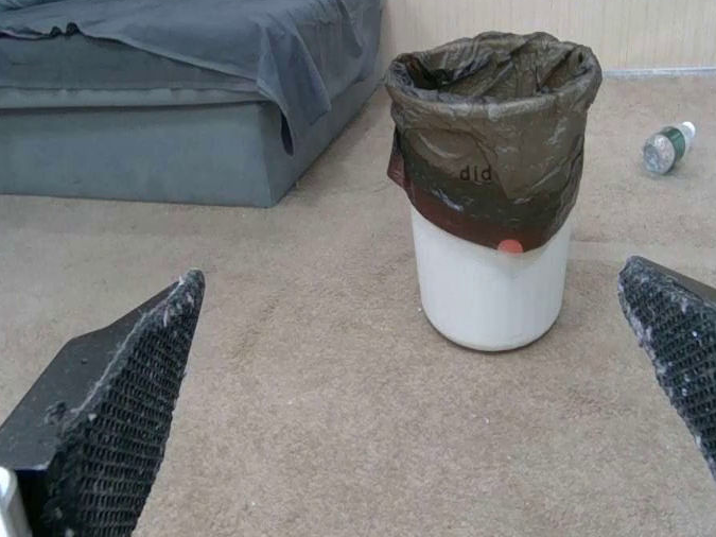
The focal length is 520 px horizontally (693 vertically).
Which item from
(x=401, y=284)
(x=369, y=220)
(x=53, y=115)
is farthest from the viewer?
(x=53, y=115)

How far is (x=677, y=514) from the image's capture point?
1.533 feet

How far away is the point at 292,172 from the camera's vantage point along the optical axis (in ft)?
3.578

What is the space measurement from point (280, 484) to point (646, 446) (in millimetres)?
373

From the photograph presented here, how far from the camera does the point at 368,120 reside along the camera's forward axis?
135.9 centimetres

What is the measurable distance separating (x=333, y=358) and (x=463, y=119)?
287 mm

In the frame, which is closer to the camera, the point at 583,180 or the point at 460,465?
the point at 460,465

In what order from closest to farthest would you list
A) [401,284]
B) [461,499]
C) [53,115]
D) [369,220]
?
[461,499], [401,284], [369,220], [53,115]

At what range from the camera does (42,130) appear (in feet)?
3.841

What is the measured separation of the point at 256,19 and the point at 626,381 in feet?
2.409

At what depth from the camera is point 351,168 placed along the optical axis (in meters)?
1.129

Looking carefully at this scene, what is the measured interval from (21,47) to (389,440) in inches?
39.14

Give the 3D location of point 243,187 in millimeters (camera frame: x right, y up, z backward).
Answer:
(-228, 121, -1041)

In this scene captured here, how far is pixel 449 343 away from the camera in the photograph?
68.5 cm

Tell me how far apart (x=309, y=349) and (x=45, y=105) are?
81.9cm

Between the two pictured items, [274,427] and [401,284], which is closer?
[274,427]

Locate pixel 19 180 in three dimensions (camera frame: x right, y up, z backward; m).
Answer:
(-0.818, 0.159, -1.264)

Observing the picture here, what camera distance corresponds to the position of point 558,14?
1.462m

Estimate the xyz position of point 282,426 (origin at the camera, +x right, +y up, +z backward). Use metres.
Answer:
(-0.085, -0.134, -0.598)

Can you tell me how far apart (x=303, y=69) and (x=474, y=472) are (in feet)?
2.166

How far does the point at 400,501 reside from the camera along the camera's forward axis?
20.27 inches

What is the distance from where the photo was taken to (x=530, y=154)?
1.803ft

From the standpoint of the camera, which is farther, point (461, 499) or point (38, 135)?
point (38, 135)
